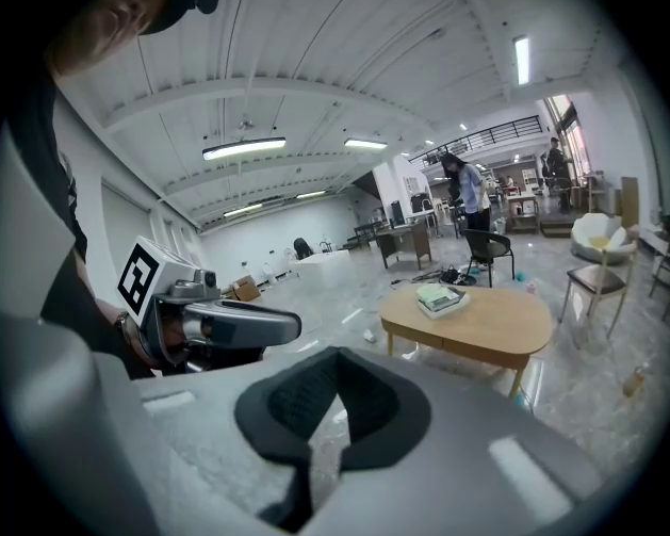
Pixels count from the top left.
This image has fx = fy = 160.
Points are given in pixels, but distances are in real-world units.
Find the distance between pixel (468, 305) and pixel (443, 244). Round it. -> About 11 ft
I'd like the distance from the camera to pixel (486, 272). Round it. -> About 5 ft
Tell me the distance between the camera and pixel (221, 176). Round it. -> About 8 ft
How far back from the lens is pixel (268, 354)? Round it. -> About 6 ft
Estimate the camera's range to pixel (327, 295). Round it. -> About 9 ft
